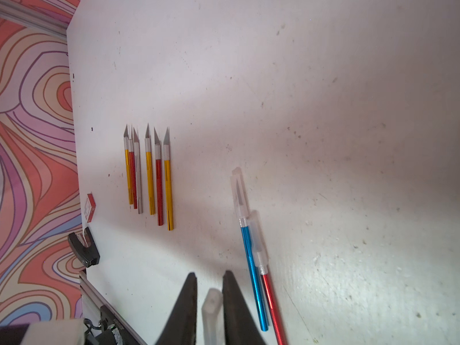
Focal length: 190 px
Query: I want to know the distance between the gripper fingertips and the whitish protective cap at (241, 206). In inches, please. Roughly is fine. Format: JSON
Result: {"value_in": 4}
